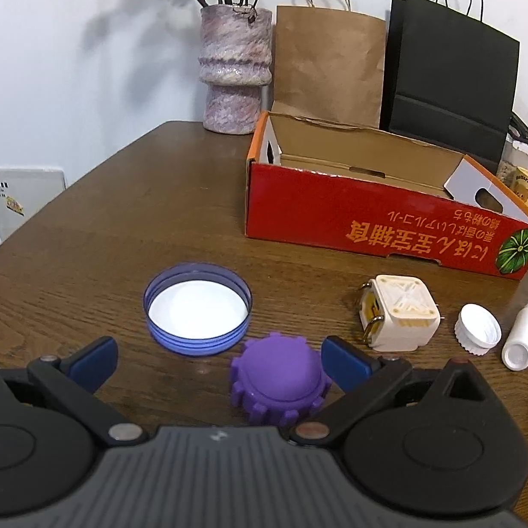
Which way would a fan aimed from the blue-rimmed lid at the white ribbed cap at (478, 330) push the air, left or right as seen by the camera?
A. right
B. left
Answer: A
In the image, which direction should the white ribbed cap at (478, 330) be nudged to increase its distance from the purple knob, right or left?
A. right
B. left
Answer: A
If you crop this photo a little at a time from the bottom edge, which of the blue-rimmed lid or the purple knob gets cut off first?
A. the blue-rimmed lid
B. the purple knob
Answer: B
Going from the top of the image toward the bottom, which do you get to later: the purple knob or the blue-rimmed lid?
A. the blue-rimmed lid
B. the purple knob
Answer: B
